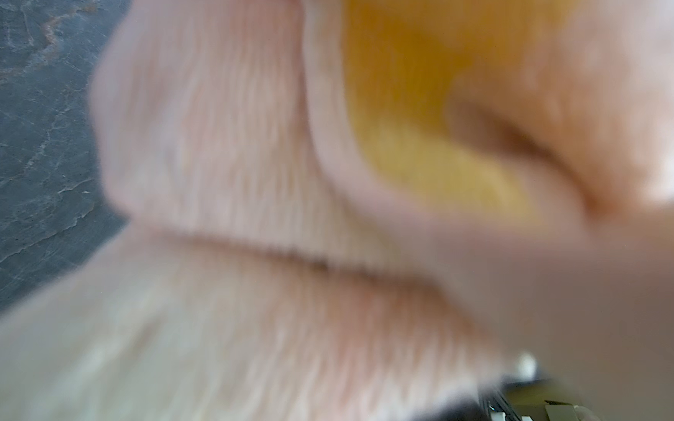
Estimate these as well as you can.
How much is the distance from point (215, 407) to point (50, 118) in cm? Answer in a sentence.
In the real scene, point (215, 407) and point (50, 118) are separated by 27.5 cm, point to point.

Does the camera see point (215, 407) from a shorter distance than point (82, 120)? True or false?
true

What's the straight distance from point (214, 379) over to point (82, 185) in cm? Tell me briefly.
Straight-line distance, point (214, 379) to point (82, 185): 23.3 cm.

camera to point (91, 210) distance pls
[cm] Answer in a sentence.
Point (91, 210) appears at a camera distance of 20.7 cm.

